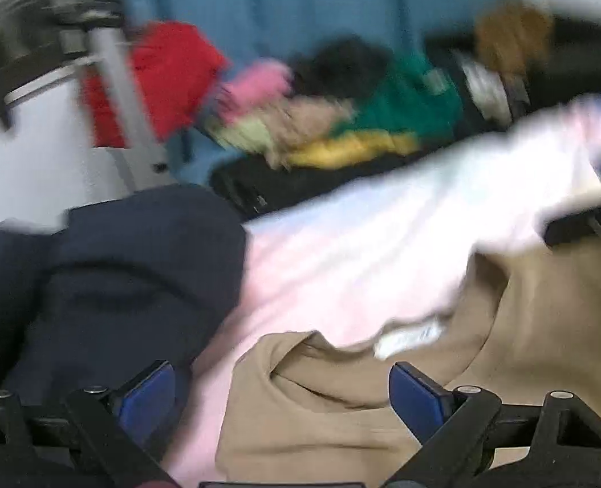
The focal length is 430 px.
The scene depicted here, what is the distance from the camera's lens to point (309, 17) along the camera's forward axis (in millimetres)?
1154

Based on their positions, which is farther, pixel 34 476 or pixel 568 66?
pixel 568 66

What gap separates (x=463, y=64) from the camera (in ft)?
2.949

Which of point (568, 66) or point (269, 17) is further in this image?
point (269, 17)

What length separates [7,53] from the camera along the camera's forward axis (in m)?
1.002

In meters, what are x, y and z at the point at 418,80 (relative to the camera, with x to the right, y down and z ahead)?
(0.271, -0.376, 0.896)

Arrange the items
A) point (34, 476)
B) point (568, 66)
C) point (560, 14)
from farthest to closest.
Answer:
point (560, 14) > point (568, 66) > point (34, 476)

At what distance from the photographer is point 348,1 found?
117.3 centimetres

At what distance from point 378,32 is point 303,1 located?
0.917 feet

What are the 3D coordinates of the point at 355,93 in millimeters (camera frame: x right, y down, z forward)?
(124, -335, 898)

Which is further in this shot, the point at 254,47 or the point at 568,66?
the point at 254,47

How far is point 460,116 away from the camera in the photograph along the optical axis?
0.833 metres

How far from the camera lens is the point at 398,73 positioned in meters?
0.913

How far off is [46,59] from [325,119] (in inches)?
35.16

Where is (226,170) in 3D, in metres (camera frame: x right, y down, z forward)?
(-0.150, -0.152, 0.852)

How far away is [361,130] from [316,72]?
0.229 m

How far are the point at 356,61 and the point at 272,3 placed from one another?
364 millimetres

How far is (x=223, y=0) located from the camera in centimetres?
102.7

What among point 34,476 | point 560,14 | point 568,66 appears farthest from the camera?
point 560,14

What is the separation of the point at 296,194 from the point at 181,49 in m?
0.410

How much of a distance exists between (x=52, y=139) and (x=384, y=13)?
1.132 m

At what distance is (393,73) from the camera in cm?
91.4

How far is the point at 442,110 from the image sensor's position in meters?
0.844
